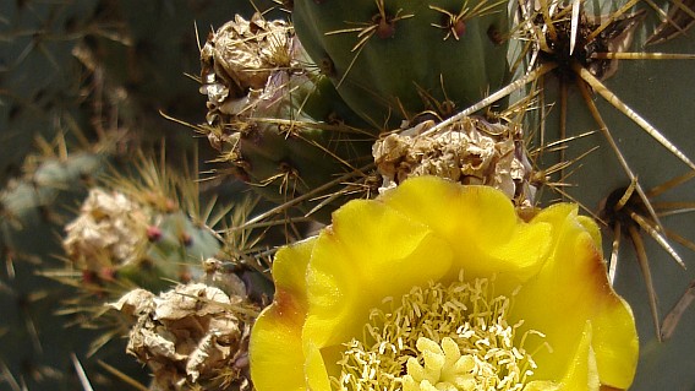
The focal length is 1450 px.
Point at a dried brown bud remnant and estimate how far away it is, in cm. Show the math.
Position in the image: (457, 156)
Endpoints: (372, 148), (529, 162)
Apparent size = √((529 − 372)² + (162 − 148)²) = 158 px
Real size ≈ 3.0 cm
Distance from the camera = focal length × real size ÷ apparent size = 1450 × 3.0 ÷ 158 = 27.5 cm
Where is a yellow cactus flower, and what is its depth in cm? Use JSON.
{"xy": [441, 358], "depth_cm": 27.7}
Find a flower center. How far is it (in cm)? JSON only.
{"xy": [433, 362], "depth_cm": 27.6}
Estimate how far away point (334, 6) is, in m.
0.28
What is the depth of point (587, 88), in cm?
29.8
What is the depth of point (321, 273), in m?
0.27
